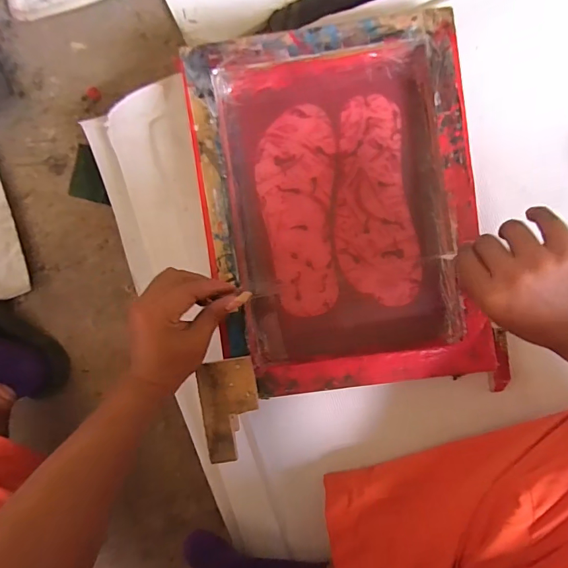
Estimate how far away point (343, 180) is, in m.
0.44
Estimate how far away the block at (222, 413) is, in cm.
46.6
